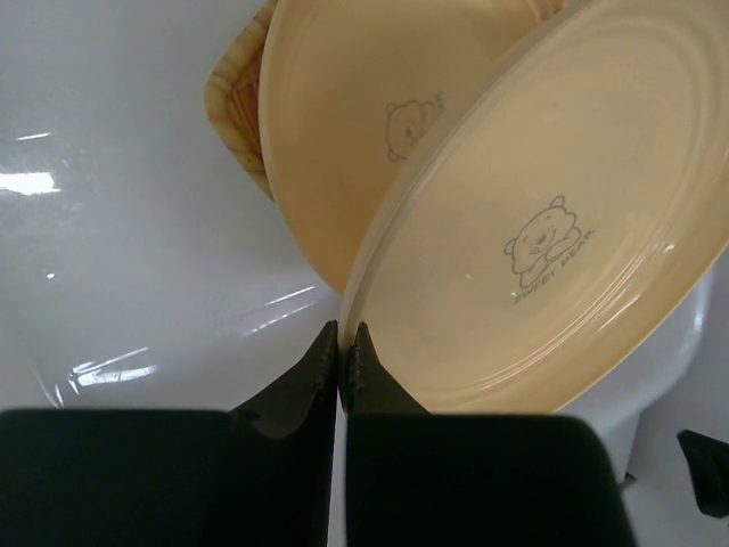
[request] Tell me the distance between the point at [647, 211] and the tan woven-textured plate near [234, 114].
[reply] 18.4 cm
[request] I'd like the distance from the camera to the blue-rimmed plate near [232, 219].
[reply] I can't spot any blue-rimmed plate.
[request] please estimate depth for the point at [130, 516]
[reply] 3.0 cm
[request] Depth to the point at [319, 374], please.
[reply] 9.6 cm
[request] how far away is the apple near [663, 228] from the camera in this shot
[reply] No apple in view, so I can't say.
